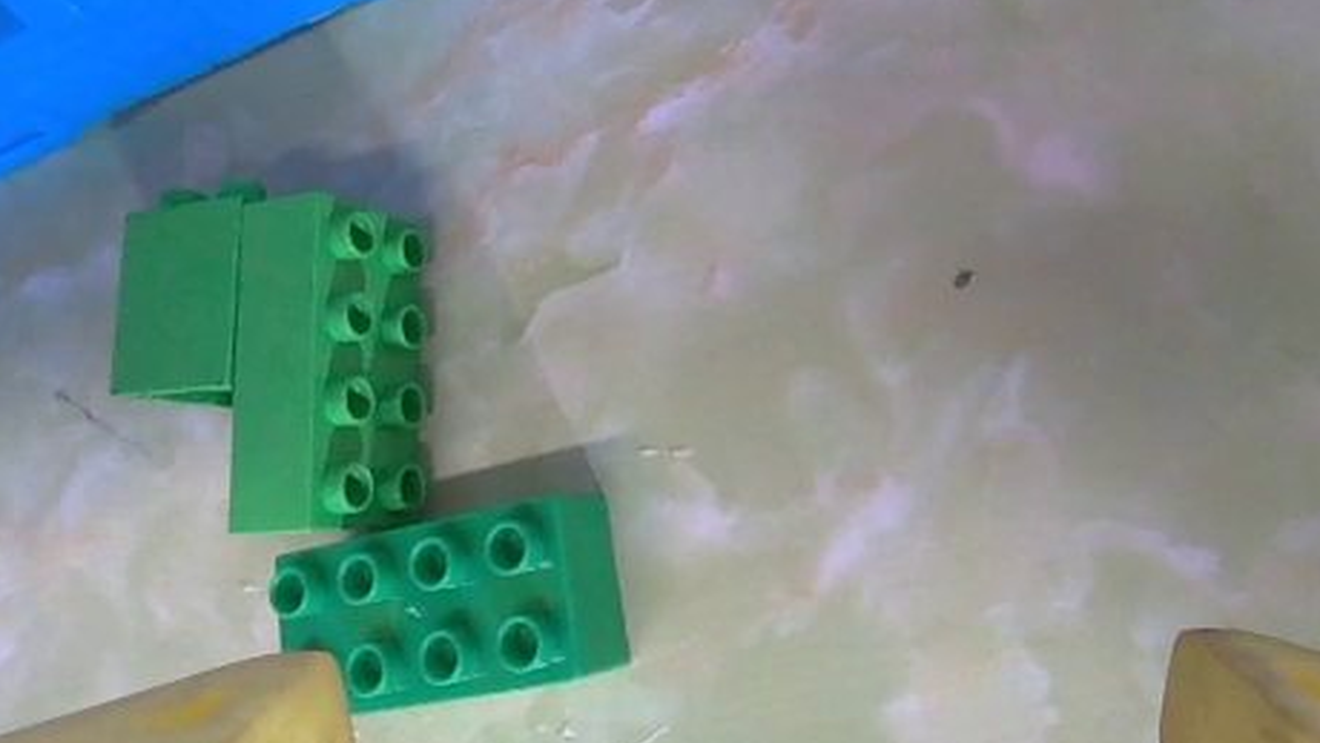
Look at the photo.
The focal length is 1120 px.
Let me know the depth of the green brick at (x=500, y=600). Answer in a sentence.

Along the camera's viewing axis, the green brick at (x=500, y=600) is 19.5 cm out.

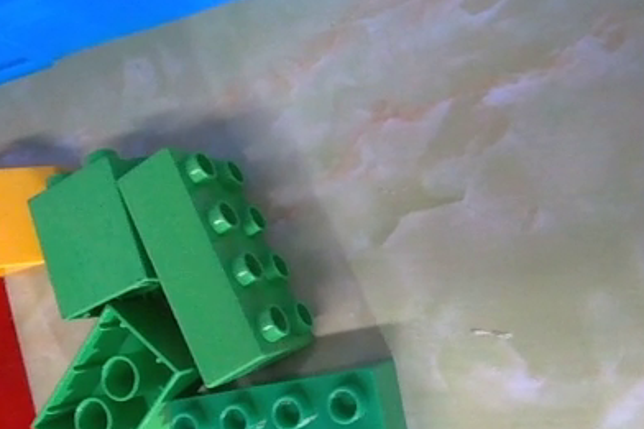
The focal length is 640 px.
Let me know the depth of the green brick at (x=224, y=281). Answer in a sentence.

Along the camera's viewing axis, the green brick at (x=224, y=281) is 16.6 cm out.

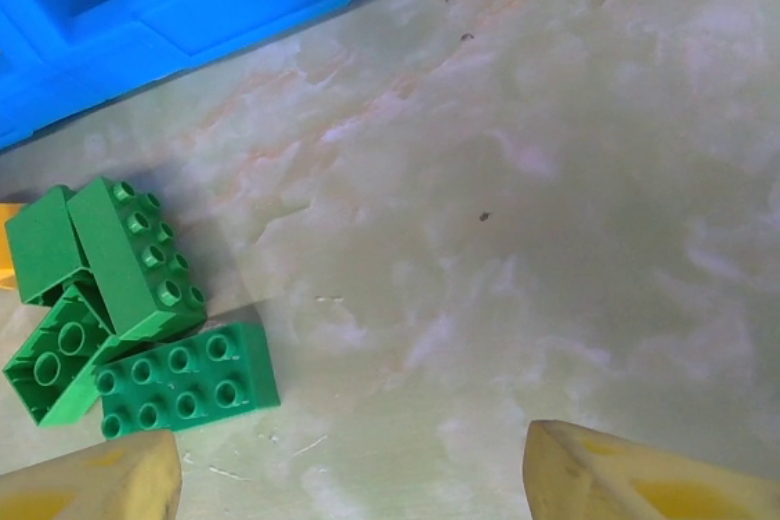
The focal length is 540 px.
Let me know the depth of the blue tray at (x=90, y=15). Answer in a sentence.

Along the camera's viewing axis, the blue tray at (x=90, y=15) is 19.6 cm out.

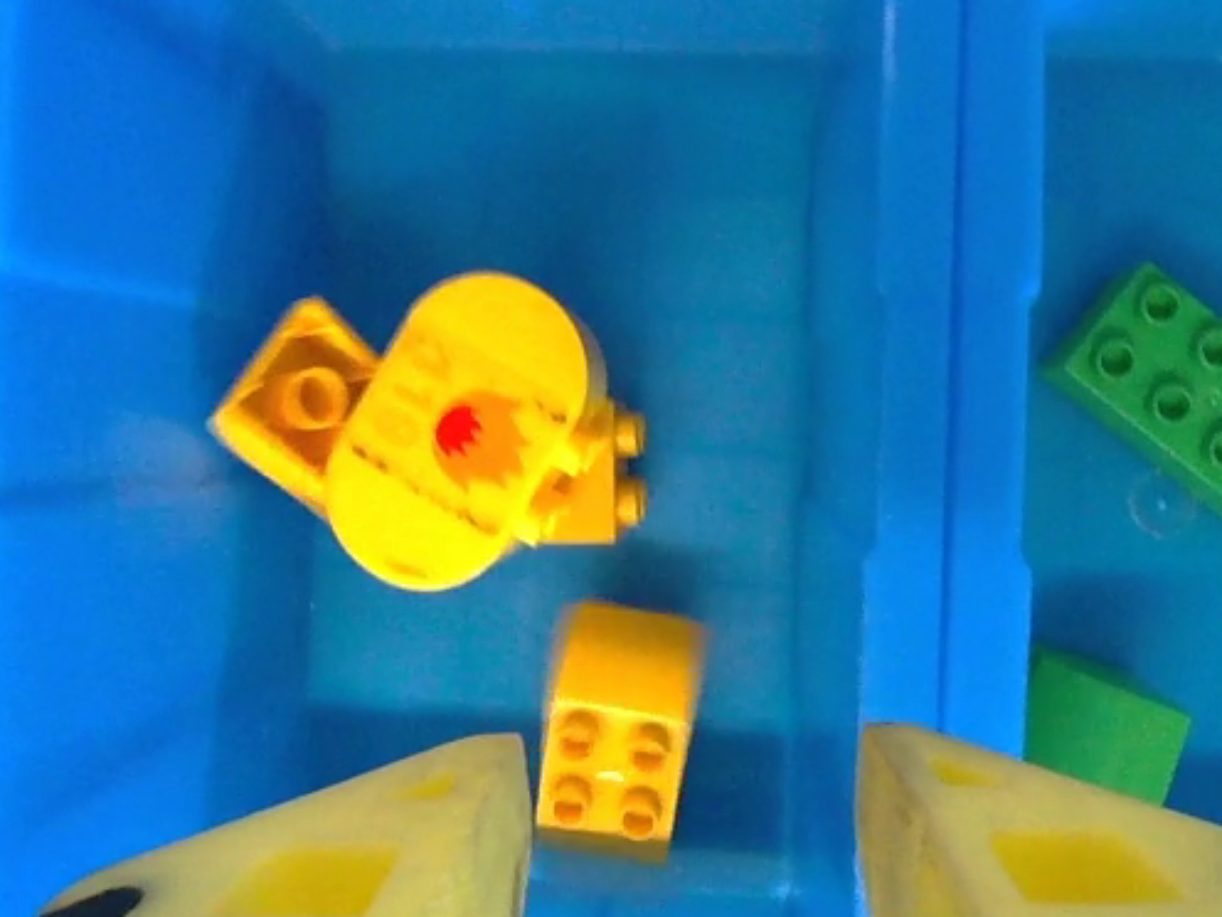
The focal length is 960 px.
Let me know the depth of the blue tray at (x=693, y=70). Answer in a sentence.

Along the camera's viewing axis, the blue tray at (x=693, y=70) is 24.4 cm out.

